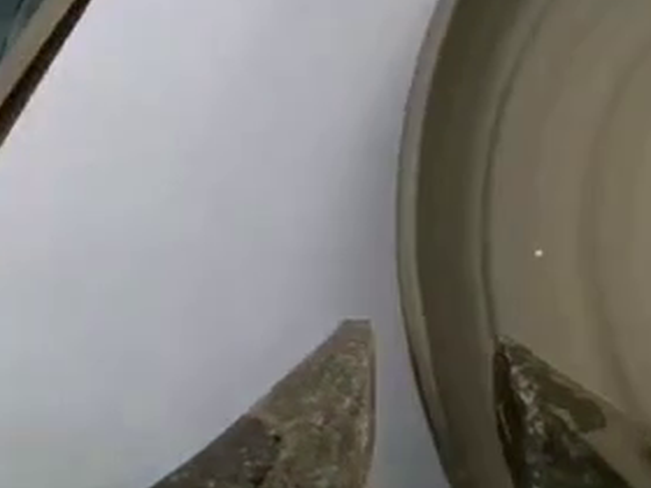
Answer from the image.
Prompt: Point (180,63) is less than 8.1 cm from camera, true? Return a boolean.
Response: false

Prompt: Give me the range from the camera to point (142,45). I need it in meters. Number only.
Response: 0.145

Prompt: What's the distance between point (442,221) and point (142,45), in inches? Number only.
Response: 2.7

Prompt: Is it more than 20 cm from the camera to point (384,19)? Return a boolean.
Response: false

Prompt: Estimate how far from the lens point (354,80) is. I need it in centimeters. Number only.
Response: 14.2

